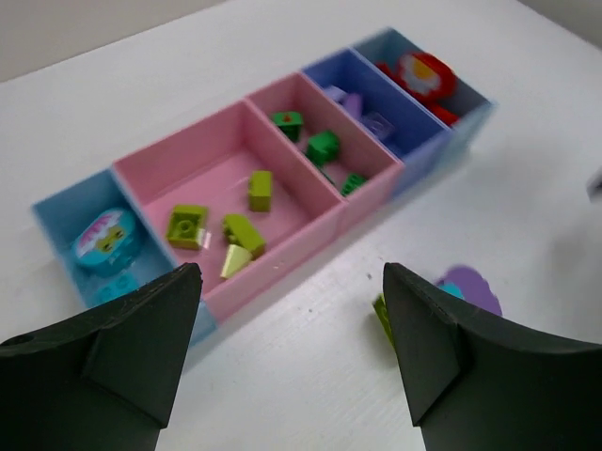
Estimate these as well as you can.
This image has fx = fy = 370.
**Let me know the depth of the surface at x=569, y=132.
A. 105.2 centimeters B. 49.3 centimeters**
B. 49.3 centimeters

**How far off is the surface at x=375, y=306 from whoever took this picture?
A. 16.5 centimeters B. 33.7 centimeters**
B. 33.7 centimeters

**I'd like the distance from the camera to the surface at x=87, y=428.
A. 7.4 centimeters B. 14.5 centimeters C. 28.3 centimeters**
A. 7.4 centimeters

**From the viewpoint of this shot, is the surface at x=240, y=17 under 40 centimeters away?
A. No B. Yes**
A. No

